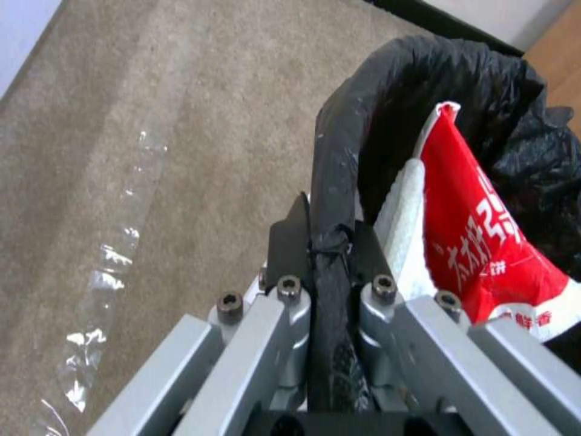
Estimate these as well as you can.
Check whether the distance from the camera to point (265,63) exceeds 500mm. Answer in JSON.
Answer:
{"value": true}
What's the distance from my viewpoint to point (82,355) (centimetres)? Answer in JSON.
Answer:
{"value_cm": 39.8}
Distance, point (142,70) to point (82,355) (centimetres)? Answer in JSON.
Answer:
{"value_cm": 38.2}
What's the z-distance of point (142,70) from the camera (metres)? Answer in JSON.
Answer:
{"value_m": 0.556}
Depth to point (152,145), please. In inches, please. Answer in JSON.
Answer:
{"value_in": 20.3}
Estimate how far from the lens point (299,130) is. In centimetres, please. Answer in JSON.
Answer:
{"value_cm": 61.0}
